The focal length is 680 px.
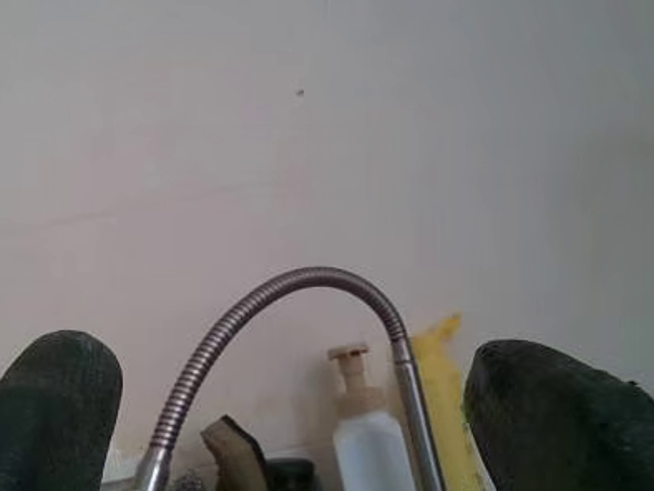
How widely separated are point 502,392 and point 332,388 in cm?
49.9

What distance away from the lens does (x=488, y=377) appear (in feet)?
0.319

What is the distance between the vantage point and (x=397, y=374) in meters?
0.478

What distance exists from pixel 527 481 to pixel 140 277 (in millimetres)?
534

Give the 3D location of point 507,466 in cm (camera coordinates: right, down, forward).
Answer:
(2.4, 3.0, 9.3)

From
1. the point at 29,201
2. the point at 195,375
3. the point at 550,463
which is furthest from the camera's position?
the point at 29,201

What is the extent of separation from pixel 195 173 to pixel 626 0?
1.740 feet

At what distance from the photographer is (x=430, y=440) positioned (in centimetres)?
47.2

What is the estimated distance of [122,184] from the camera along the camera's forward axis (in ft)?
1.967

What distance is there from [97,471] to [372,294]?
389 millimetres

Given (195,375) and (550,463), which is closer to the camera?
(550,463)

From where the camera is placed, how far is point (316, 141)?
628 mm

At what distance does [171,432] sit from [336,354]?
21.2 cm

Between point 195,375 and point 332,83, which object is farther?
point 332,83

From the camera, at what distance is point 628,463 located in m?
0.067

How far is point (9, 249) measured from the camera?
1.899 ft

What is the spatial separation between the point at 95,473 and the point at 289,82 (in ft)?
1.908

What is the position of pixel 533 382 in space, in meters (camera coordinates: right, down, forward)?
(0.025, 0.017, 0.085)

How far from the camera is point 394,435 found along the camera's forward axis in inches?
20.34

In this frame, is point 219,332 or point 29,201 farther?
point 29,201

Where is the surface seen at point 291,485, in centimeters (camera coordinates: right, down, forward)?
(-2.8, 18.7, 51.6)

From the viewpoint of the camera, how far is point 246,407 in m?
0.574

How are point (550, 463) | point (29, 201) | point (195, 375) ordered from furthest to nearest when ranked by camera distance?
point (29, 201)
point (195, 375)
point (550, 463)
